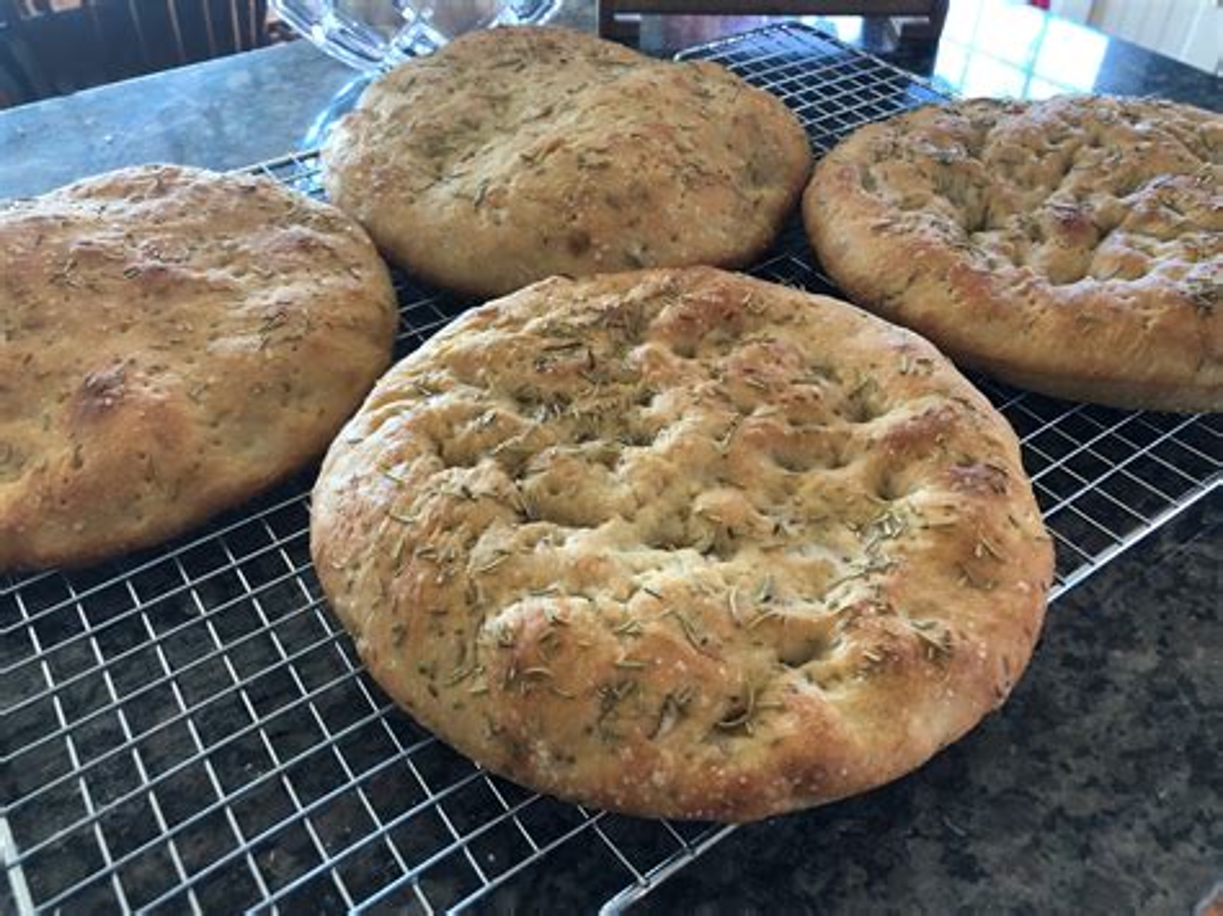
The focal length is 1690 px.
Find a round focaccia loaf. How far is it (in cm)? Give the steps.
Pixel: (685, 543)
Opposite edges: (313, 507), (1046, 579)
Apparent size = sqrt((1046 - 313)^2 + (579 - 507)^2) = 737 px
Actual size: about 22.5 cm
Depth = focal length * actual size / apparent size = 1690 * 22.5 / 737 = 51.6 cm
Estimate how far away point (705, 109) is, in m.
0.71
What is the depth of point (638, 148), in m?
0.66
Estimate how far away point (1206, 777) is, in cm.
51.4
